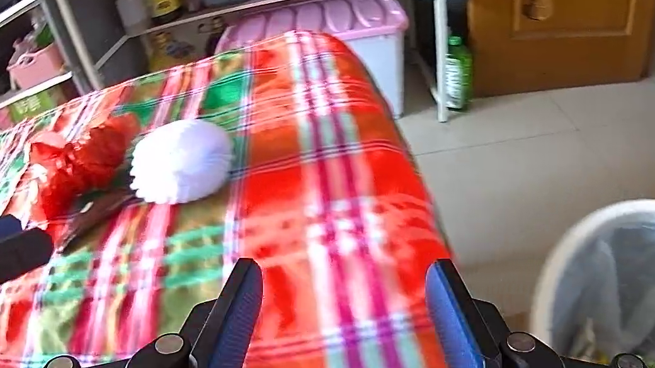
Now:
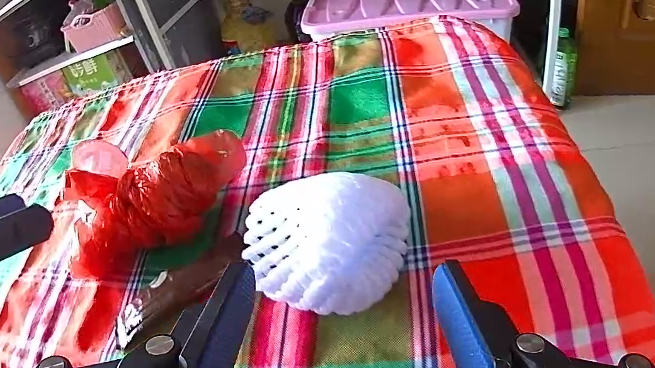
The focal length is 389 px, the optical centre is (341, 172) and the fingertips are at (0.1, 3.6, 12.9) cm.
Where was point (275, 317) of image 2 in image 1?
[152, 215]
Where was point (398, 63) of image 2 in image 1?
[255, 67]
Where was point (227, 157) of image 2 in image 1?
[130, 128]
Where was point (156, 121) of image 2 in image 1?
[89, 123]
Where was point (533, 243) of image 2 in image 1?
[315, 157]
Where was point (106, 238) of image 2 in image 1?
[55, 184]
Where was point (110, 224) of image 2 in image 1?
[57, 174]
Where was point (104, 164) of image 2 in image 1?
[54, 141]
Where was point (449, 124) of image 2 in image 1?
[280, 100]
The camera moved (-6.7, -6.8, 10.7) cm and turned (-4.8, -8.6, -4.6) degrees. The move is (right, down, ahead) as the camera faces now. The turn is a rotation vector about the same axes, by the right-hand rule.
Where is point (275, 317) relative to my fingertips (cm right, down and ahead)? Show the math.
Match in image 1: (152, 215)
Lens distortion: noticeable, but triangulation still works here
Corrected for the turn = (152, 215) rotated by (4.8, 8.6, 4.6) degrees = (219, 169)
Disparity in y = 169 − 317 = -148 px
Pixels from centre = 169 − 172 = -3 px
Depth = (focal length × move down − pixels from centre × move ahead) / disparity = (389 × (-6.8) − (-3) × 10.7) / (-148) = (-2645.2 − (-32.1)) / (-148) = -2613.1 / (-148) = 17.7 cm
Right of the camera ≈ -3.2 cm
Down from the camera ≈ 7.0 cm
Offset = (right, down, depth) − fingertips = (-3.2, 7.0, 17.7) − (0.1, 3.6, 12.9) = (-3.3, 3.4, 4.8) cm
Would the fingertips close on that exact spot? no
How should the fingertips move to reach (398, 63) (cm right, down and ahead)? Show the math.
Match in image 1: (255, 67)
Lens distortion: too large to triangulate
Depth by eye ≈ 29.7 cm
Right of the camera ≈ 4.5 cm
Down from the camera ≈ -8.6 cm
Offset = (right, down, depth) − fingertips = (4.5, -8.6, 29.7) − (0.1, 3.6, 12.9) = (4.4, -12.2, 16.8) cm
Would the fingertips close on that exact spot? no
